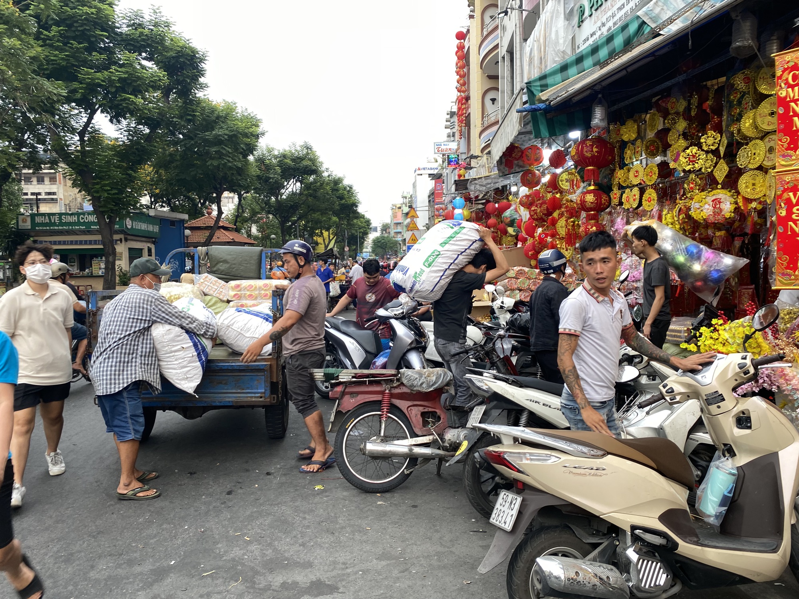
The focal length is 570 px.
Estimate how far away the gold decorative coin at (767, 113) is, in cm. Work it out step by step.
Edges: (769, 96), (769, 131)
True size ≈ 31.1 cm
Apparent size = 131 - 96 = 35 px
Distance = focal length × true size / apparent size = 570 × 31.1 / 35 = 506.5 cm
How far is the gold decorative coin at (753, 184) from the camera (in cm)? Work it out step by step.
Edges: (737, 184), (766, 184)
True size ≈ 26.8 cm
Apparent size = 766 - 737 = 29 px
Distance = focal length × true size / apparent size = 570 × 26.8 / 29 = 526.8 cm
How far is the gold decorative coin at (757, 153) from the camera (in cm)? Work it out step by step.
Edges: (756, 139), (756, 167)
True size ≈ 26.5 cm
Apparent size = 167 - 139 = 28 px
Distance = focal length × true size / apparent size = 570 × 26.5 / 28 = 539.5 cm
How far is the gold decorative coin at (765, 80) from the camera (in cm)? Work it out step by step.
Edges: (766, 66), (766, 94)
True size ≈ 25.3 cm
Apparent size = 94 - 66 = 28 px
Distance = focal length × true size / apparent size = 570 × 25.3 / 28 = 515.0 cm
